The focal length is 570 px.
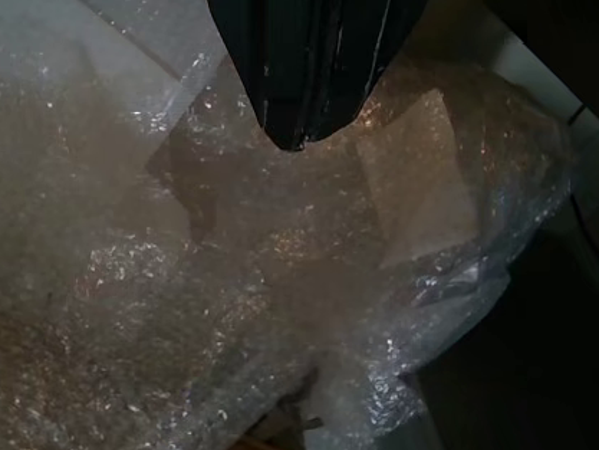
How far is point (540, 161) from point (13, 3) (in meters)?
0.45

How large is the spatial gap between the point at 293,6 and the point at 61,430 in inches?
11.49

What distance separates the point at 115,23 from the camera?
12.93 inches

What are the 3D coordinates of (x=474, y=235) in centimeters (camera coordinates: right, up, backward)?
(15.3, -0.8, -51.2)

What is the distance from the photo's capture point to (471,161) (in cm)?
48.5

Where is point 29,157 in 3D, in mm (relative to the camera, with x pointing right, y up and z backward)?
(-163, 41, -327)

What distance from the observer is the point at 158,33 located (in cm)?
33.1

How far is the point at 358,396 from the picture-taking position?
49.4 centimetres

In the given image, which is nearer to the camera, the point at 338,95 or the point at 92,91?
the point at 338,95

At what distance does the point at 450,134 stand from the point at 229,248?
0.21 meters

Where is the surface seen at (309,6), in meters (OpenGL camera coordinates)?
(0.001, 0.028, -0.072)

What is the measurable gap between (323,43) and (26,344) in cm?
28.9

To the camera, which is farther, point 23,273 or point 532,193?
point 532,193

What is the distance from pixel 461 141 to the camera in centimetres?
47.7

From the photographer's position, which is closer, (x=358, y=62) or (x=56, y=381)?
(x=358, y=62)

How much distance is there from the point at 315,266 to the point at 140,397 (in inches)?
6.90

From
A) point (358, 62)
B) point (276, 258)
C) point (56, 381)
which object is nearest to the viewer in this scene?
point (358, 62)

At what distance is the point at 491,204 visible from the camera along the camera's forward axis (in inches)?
19.99

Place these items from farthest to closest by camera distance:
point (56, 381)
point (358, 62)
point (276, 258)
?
point (276, 258) → point (56, 381) → point (358, 62)

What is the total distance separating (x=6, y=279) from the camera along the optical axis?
0.31 m

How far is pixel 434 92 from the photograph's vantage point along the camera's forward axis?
1.516 feet

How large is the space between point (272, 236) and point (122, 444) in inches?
6.74

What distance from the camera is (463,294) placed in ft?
1.87
